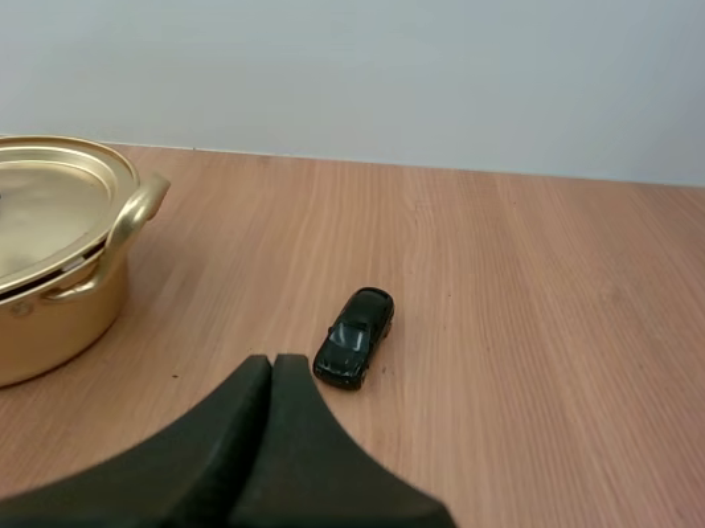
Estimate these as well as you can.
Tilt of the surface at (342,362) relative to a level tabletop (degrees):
13 deg
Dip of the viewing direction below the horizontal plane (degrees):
38 deg
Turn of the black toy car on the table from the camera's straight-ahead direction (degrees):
21 deg
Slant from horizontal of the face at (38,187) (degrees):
12 deg
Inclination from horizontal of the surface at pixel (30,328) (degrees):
78 deg
